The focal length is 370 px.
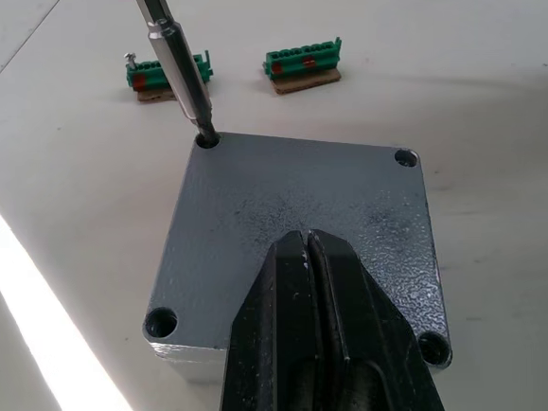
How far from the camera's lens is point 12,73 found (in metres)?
0.232

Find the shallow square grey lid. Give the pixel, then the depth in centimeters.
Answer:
[284, 190], 11.9 centimeters

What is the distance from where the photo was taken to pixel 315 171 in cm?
12.4

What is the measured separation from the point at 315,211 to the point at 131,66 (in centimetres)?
15.1

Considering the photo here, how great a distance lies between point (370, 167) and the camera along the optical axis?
0.417 feet

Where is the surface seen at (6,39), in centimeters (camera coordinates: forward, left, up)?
(25.3, 18.4, 11.4)

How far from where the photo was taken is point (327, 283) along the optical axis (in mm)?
72

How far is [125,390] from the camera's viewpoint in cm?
12.8

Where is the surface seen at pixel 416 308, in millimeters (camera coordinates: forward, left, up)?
(97, -38, -27)

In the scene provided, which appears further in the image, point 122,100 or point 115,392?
point 122,100

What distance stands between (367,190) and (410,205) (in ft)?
0.046

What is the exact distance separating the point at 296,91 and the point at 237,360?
0.191 meters

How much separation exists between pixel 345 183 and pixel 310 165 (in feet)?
0.043

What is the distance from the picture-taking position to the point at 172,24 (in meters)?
0.094

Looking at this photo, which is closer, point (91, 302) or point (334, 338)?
point (334, 338)

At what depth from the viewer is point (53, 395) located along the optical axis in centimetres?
12.7

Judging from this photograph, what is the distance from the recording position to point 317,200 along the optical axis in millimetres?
117

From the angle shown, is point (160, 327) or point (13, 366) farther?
point (13, 366)
